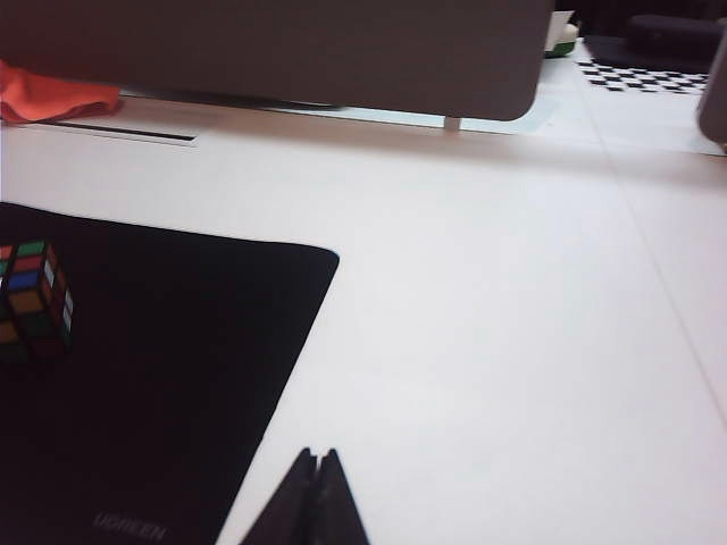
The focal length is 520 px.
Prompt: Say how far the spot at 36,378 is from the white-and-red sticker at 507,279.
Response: White-and-red sticker not found

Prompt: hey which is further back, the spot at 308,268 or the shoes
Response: Can't see any shoes

